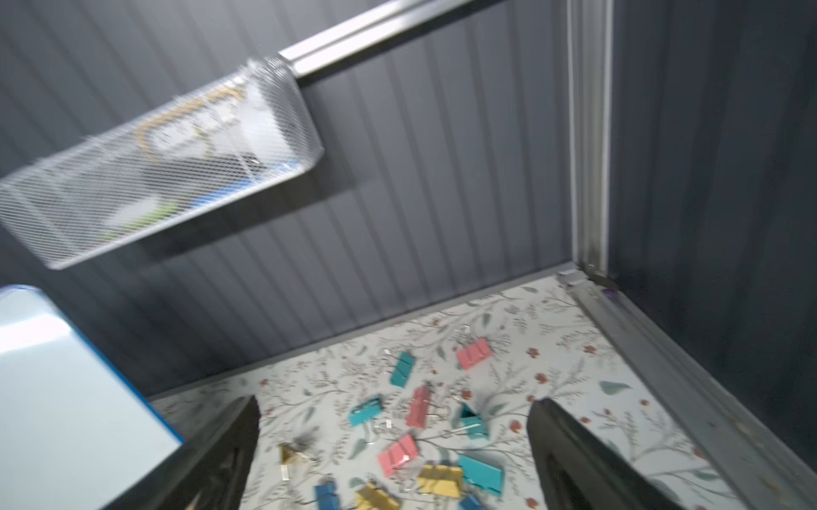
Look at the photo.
I need the approach-axis distance from the fingertips to the blue clip at x=370, y=408.
A) 11.3 cm
B) 23.2 cm
C) 47.3 cm
D) 5.6 cm
B

How much does the wrist need to advance for the fingertips to be even with the teal binder clip at x=472, y=420?
A) 9.0 cm
B) 32.0 cm
C) 60.4 cm
D) 17.0 cm
D

How should I move — left/right, up/down — so the gripper aims at the teal binder clip at x=472, y=420?
A) right: 9.3 cm, then up: 25.0 cm
B) right: 9.3 cm, then down: 25.0 cm
C) left: 9.3 cm, then down: 25.0 cm
D) left: 9.3 cm, then up: 25.0 cm
B

